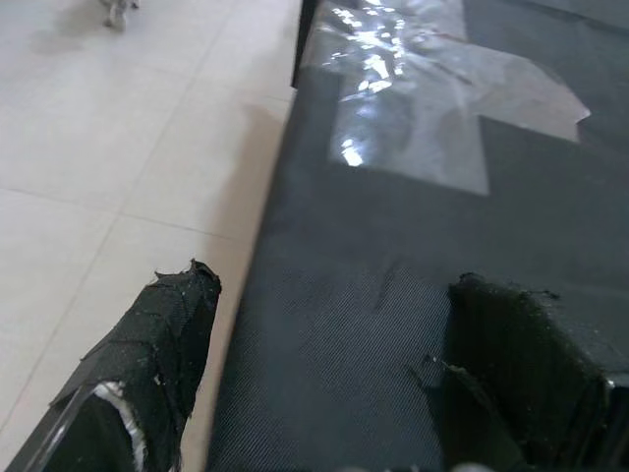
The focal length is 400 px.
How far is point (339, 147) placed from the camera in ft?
0.458

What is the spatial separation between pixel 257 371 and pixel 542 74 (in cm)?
20.2

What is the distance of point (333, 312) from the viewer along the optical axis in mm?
105

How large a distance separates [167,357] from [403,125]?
12.0 cm

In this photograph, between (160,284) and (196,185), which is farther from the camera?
(196,185)

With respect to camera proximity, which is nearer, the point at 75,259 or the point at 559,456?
the point at 559,456

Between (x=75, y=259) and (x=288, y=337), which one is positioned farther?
(x=75, y=259)

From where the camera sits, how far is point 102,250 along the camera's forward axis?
2.680 ft

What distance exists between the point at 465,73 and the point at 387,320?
0.136m

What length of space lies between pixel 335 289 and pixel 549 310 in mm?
51

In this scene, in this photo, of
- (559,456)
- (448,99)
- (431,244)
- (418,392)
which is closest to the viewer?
(559,456)

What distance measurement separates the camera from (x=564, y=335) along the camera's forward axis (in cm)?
6.8

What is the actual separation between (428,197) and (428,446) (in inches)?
3.01

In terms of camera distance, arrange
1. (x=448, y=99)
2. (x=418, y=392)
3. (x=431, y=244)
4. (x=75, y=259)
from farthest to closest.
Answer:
(x=75, y=259) → (x=448, y=99) → (x=431, y=244) → (x=418, y=392)

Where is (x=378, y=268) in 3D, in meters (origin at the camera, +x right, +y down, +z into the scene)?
(0.017, 0.009, 0.115)

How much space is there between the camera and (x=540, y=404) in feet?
0.238

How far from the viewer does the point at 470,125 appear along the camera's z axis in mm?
163

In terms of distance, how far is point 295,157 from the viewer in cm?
13.3

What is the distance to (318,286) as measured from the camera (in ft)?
0.356

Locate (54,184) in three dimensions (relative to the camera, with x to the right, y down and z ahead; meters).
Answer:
(-0.563, -0.117, 0.861)

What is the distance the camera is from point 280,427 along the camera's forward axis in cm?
8.6

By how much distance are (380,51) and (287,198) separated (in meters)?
0.103

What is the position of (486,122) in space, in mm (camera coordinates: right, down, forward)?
(70, -48, 166)
